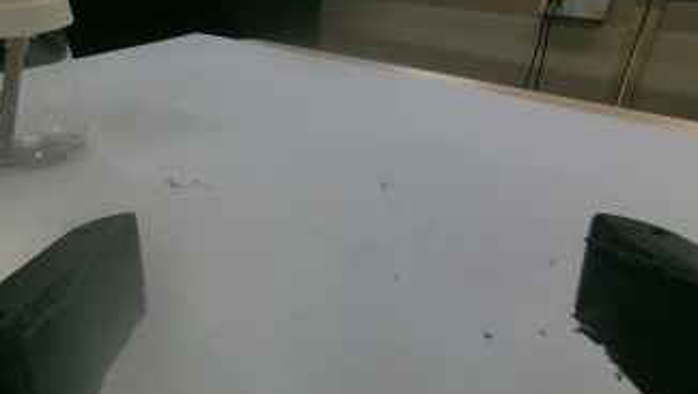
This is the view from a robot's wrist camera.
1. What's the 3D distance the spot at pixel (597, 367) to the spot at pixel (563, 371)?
1.4 centimeters
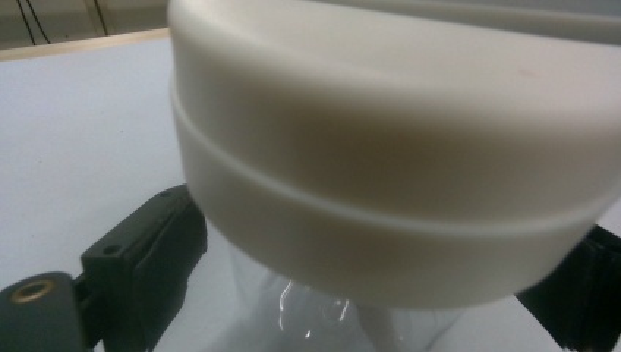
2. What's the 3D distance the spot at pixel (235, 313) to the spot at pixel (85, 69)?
27.7 centimeters
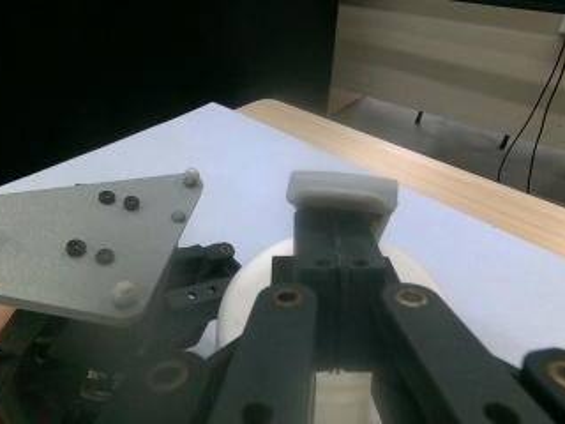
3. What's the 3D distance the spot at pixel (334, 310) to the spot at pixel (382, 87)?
153.9 centimeters
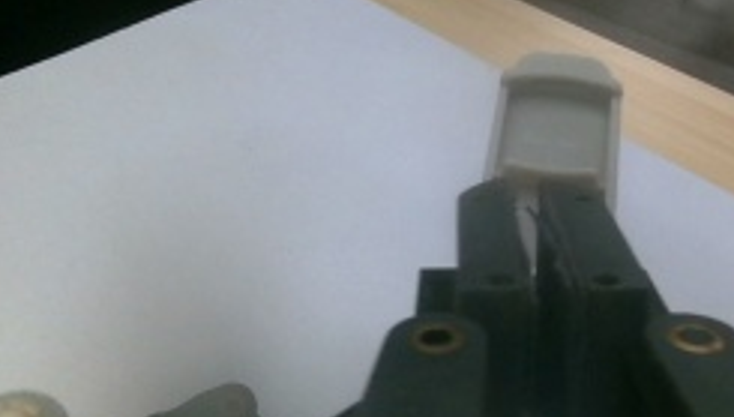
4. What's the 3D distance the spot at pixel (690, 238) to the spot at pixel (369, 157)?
15.2 centimeters
